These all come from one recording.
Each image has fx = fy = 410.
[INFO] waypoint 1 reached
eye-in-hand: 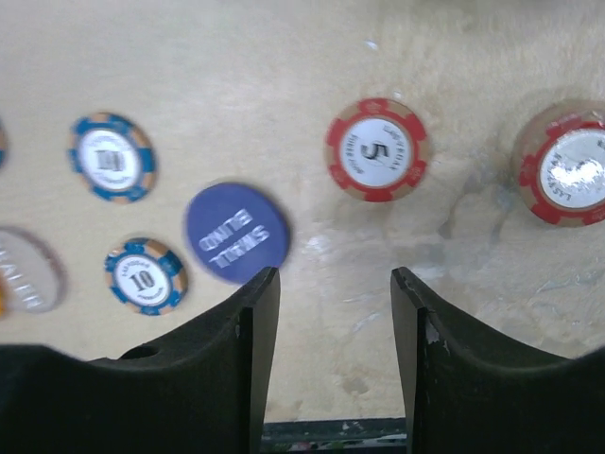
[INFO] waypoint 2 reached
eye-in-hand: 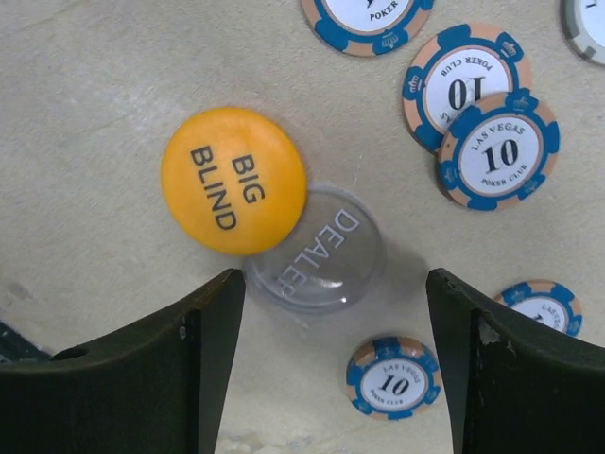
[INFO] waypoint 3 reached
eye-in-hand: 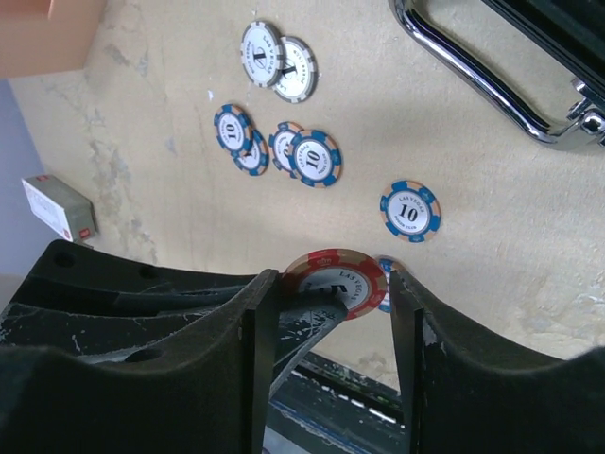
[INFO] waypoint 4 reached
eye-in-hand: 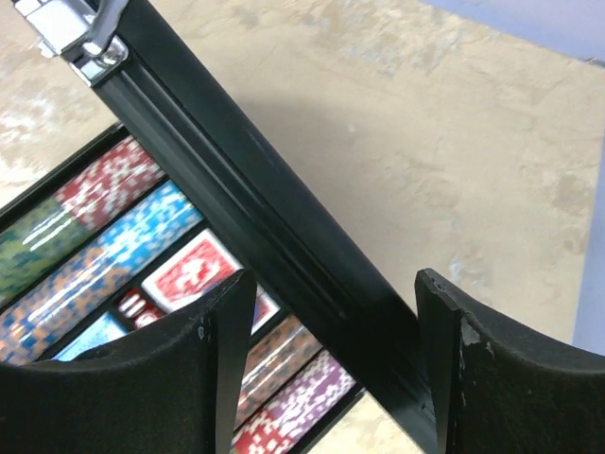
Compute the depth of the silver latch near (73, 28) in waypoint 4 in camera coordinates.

11.4 cm

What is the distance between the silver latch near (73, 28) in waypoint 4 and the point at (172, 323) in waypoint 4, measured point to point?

8.2 cm

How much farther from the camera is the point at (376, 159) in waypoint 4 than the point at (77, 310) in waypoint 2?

22.1 cm

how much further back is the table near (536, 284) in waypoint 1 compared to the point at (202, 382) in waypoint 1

9.5 cm

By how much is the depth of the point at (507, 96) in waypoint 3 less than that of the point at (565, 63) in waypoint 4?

24.8 cm

